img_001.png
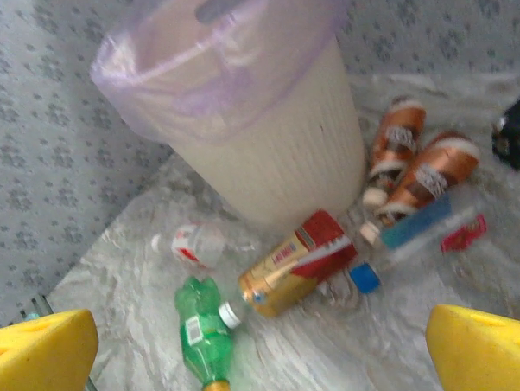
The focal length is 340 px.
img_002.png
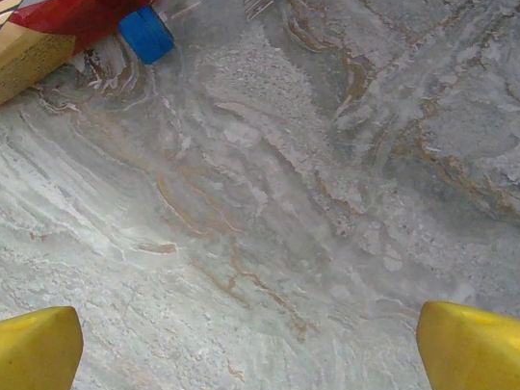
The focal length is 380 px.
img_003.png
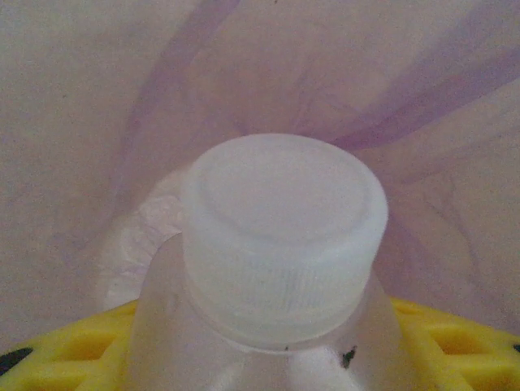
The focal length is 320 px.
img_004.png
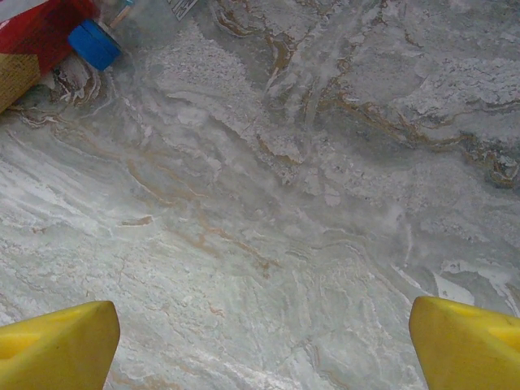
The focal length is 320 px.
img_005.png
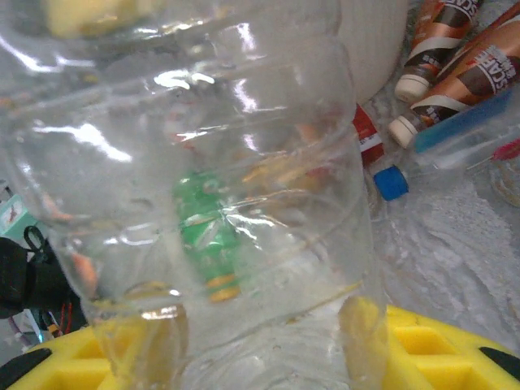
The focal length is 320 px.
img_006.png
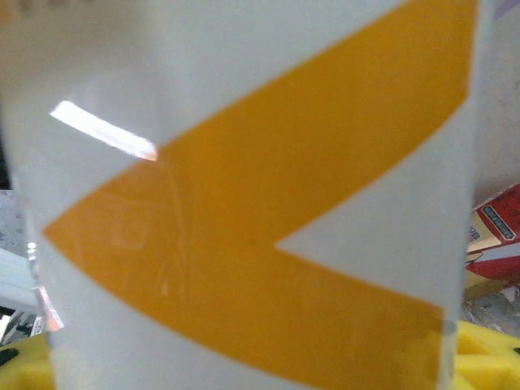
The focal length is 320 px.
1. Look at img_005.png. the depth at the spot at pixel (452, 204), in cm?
approx. 30.9cm
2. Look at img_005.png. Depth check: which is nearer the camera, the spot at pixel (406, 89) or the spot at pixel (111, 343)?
the spot at pixel (111, 343)
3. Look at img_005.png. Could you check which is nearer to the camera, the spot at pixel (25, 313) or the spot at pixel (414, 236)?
the spot at pixel (414, 236)
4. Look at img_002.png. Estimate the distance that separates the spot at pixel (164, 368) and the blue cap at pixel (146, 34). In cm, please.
approx. 20.4cm
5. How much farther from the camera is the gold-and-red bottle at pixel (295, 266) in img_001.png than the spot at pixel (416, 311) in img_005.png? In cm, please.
9.6cm
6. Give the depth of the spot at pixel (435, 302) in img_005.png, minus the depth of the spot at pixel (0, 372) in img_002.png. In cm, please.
22.5cm
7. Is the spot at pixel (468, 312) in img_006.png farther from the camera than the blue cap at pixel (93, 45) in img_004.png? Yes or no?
yes
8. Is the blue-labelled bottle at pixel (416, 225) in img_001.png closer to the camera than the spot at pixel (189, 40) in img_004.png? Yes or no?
no
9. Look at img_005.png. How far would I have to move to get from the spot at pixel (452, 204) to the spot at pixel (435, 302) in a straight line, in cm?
approx. 9.5cm
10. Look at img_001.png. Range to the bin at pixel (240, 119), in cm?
approx. 31.8cm
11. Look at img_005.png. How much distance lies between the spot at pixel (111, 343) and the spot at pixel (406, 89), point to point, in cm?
approx. 35.8cm
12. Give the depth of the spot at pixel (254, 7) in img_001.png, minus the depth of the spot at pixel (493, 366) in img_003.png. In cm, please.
20.8cm
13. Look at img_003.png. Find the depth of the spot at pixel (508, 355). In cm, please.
approx. 5.9cm
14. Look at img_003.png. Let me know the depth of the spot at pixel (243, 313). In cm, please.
approx. 6.1cm
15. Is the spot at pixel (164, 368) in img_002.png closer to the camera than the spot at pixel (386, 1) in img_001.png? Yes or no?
yes
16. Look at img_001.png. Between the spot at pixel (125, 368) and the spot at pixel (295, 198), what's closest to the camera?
the spot at pixel (295, 198)
